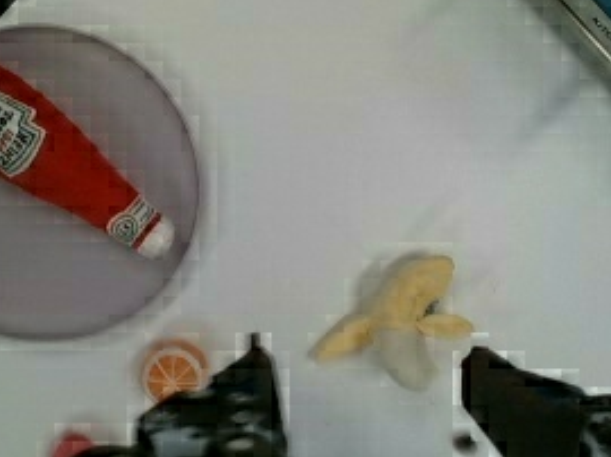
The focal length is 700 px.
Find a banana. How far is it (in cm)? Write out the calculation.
Location: (397, 317)
Endpoints: (366, 293), (428, 353)
Apparent size = √((428 - 366)² + (353 - 293)²) = 86 px
Actual size ≈ 7.1 cm
Depth = focal length × actual size / apparent size = 700 × 7.1 / 86 = 57.8 cm
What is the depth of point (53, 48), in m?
0.58
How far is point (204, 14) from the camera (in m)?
0.58
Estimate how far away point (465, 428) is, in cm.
57.6
